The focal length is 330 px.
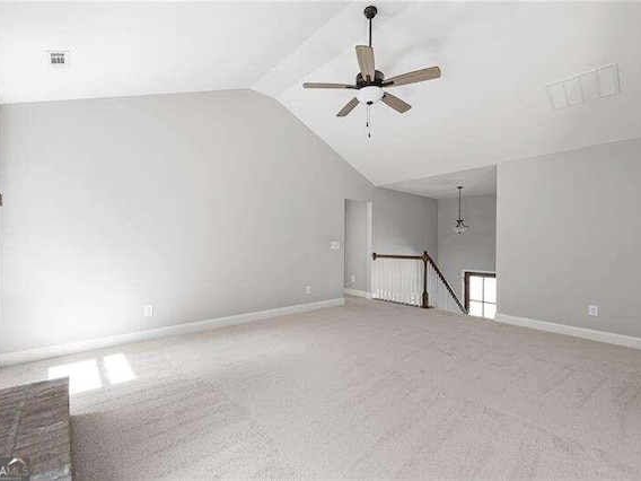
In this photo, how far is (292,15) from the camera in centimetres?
300

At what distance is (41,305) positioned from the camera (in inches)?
133

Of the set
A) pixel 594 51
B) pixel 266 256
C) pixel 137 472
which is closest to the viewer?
pixel 137 472

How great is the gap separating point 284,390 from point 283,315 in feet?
8.55

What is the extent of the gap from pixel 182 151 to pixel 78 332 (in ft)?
7.96

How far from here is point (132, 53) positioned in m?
2.84

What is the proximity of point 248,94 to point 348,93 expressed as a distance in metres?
1.50

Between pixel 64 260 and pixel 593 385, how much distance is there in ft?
17.2

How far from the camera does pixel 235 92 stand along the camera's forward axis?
15.5 feet

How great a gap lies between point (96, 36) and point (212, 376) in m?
2.90

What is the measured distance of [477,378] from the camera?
293 cm

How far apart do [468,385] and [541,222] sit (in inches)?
120

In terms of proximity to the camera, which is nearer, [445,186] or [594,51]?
[594,51]

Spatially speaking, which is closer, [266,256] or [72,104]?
[72,104]

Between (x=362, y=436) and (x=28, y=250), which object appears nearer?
(x=362, y=436)

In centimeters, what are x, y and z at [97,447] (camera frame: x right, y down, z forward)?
(-134, 125, 196)

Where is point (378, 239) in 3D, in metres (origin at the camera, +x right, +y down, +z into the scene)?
(1.30, -0.01, 7.31)

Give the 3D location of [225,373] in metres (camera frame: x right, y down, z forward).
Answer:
(-0.89, 1.24, 3.05)

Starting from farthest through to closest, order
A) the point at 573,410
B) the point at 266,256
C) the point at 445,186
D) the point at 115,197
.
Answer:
the point at 445,186 → the point at 266,256 → the point at 115,197 → the point at 573,410

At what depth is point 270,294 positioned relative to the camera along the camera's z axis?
204 inches

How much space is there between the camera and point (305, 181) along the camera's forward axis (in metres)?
5.66

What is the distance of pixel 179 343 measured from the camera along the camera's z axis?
3.89 meters

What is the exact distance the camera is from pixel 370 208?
706 centimetres
